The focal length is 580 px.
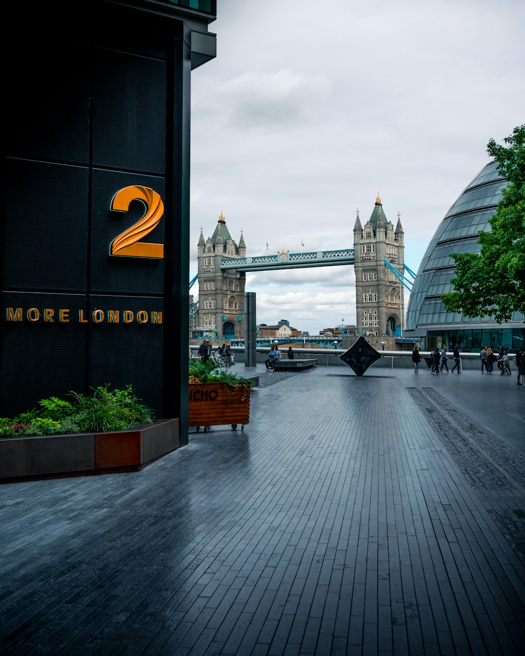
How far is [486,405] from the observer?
56.5 ft

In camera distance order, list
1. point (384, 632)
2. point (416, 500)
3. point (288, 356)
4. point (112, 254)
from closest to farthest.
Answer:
1. point (384, 632)
2. point (416, 500)
3. point (112, 254)
4. point (288, 356)

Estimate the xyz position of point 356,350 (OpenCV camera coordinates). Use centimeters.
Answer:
(487, 115, 2984)

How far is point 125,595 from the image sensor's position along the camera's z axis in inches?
181

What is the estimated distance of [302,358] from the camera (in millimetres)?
47188

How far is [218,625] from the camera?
4125 mm

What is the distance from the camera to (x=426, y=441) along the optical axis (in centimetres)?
1131

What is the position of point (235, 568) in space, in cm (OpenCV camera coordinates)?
(-24, 213, 513)

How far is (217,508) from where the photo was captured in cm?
688

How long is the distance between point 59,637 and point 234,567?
1640 mm

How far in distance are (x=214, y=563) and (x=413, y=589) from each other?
69.0 inches

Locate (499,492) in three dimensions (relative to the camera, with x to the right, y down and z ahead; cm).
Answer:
(311, 216, 757)

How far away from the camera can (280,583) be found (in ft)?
15.8

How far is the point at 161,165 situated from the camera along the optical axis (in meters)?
10.7

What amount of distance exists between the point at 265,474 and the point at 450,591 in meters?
4.18

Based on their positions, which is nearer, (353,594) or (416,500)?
(353,594)

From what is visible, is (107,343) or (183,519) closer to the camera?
(183,519)

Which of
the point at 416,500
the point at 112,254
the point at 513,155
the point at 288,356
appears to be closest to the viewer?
the point at 416,500

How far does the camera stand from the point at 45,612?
431 cm

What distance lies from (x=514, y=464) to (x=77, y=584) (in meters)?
7.10

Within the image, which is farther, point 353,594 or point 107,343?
point 107,343

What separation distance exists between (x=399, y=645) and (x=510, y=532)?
8.84 feet

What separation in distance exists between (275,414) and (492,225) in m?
14.2
